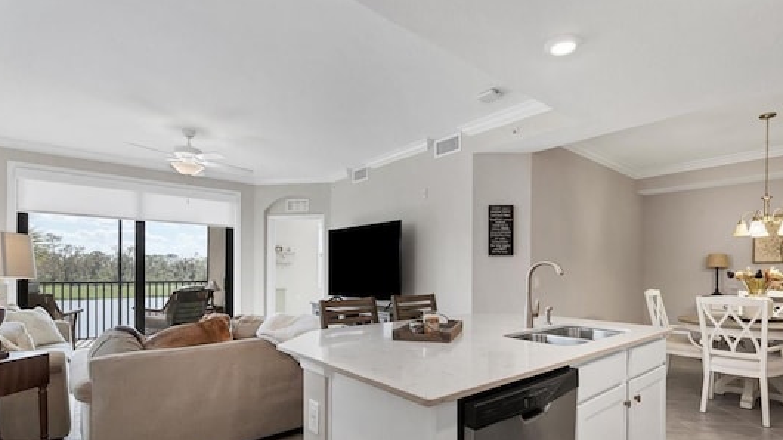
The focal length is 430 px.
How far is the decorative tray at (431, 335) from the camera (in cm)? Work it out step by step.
Endpoints: (392, 335), (462, 330)
Physical size ≈ 33.7 cm
Size in pixels = √((462 − 392)² + (335 − 330)²) = 70 px
Depth = focal length × physical size / size in pixels = 430 × 33.7 / 70 = 207.0 cm
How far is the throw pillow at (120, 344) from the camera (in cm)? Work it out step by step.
Endpoints: (88, 349), (145, 339)
Physical size ≈ 33.9 cm
Size in pixels = √((145 − 88)² + (349 − 339)²) = 58 px
Depth = focal length × physical size / size in pixels = 430 × 33.9 / 58 = 251.3 cm
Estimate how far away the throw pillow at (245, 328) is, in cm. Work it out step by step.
Endpoints: (230, 321), (264, 321)
Physical size ≈ 25.1 cm
Size in pixels = 264 − 230 = 34 px
Depth = focal length × physical size / size in pixels = 430 × 25.1 / 34 = 317.4 cm
